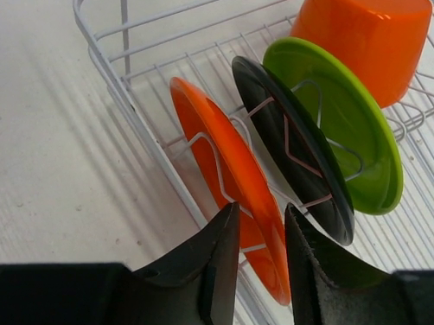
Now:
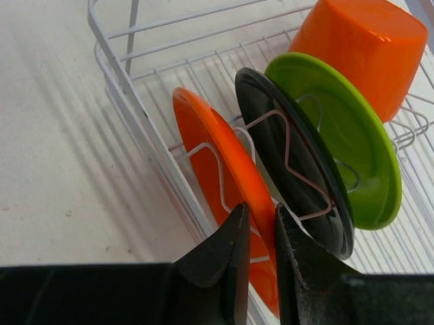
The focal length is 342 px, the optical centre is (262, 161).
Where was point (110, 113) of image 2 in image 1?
[115, 110]
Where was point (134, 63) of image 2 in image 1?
[133, 59]
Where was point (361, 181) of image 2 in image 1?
[366, 166]
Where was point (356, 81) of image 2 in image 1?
[357, 63]
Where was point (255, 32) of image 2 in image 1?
[257, 20]
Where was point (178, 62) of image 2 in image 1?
[178, 56]
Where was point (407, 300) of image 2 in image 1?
on the gripper
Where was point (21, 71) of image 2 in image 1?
[28, 74]
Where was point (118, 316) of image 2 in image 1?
on the gripper
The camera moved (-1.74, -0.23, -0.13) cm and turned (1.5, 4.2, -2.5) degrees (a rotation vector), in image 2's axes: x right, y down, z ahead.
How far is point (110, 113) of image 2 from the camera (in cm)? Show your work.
Same point in image 1: (115, 110)
Lens distortion: small
Corrected for the turn = (115, 110) rotated by (-1.5, -4.2, 2.5) degrees = (87, 110)
Parallax in x = 87 − 110 = -23 px
Pixels from centre = 87 − 262 = -175 px
Depth = (focal length × move right − pixels from centre × move ahead) ÷ parallax = (342 × (-1.74) − (-175) × (-0.13)) ÷ (-23) = (-595.08 − 22.75) ÷ (-23) = -617.83 ÷ (-23) = 26.9 cm
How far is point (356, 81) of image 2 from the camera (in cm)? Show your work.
Same point in image 1: (357, 63)
Lens distortion: small
Corrected for the turn = (357, 63) rotated by (-1.5, -4.2, 2.5) degrees = (334, 78)
Parallax in x = 334 − 356 = -22 px
Pixels from centre = 334 − 262 = 72 px
Depth = (focal length × move right − pixels from centre × move ahead) ÷ parallax = (342 × (-1.74) − 72 × (-0.13)) ÷ (-22) = (-595.08 − (-9.36)) ÷ (-22) = -585.72 ÷ (-22) = 26.6 cm
